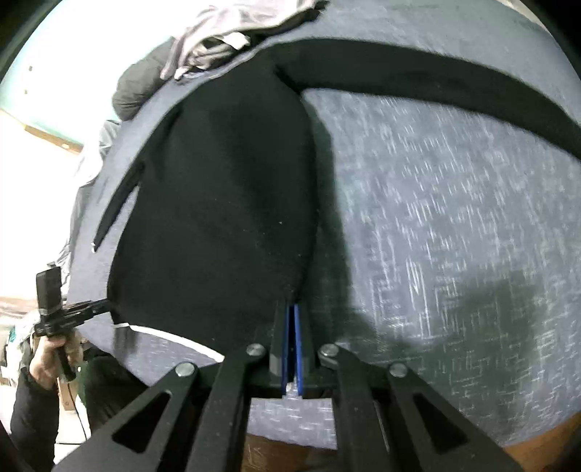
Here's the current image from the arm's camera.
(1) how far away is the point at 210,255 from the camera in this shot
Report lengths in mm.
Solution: Depth: 228 millimeters.
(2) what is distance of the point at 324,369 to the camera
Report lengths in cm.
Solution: Depth: 7.3 centimeters.
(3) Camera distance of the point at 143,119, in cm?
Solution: It's about 71.1 centimeters away.
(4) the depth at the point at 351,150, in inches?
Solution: Estimated at 7.9 inches.
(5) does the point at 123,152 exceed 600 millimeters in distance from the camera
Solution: yes
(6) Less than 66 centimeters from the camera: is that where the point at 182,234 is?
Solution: yes
